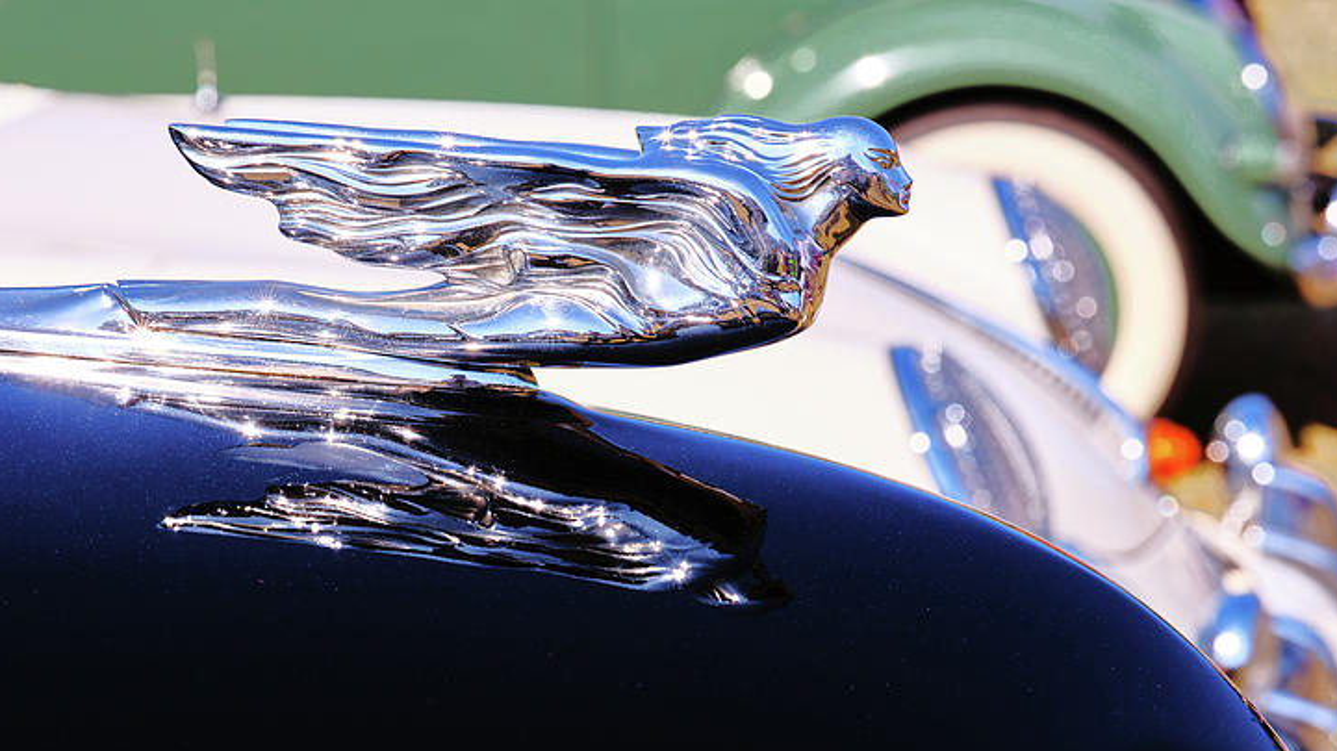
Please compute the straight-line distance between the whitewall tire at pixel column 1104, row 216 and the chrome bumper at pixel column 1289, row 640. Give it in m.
1.47 m.
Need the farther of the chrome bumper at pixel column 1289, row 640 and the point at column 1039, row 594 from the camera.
The chrome bumper at pixel column 1289, row 640.
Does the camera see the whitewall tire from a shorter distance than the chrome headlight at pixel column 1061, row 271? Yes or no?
No.
